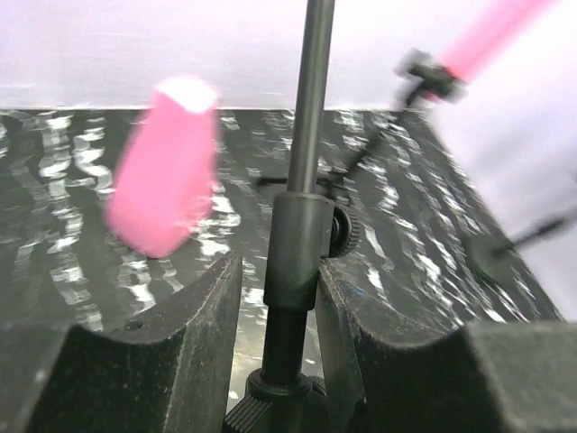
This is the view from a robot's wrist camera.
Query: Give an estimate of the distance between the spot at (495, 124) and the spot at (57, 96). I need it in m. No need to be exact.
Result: 0.80 metres
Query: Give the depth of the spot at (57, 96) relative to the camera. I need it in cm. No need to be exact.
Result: 46 centimetres
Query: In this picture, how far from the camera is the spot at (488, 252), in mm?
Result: 647 millimetres
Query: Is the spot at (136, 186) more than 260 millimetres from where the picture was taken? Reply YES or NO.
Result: YES
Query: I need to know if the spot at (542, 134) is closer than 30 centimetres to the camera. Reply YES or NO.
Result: NO
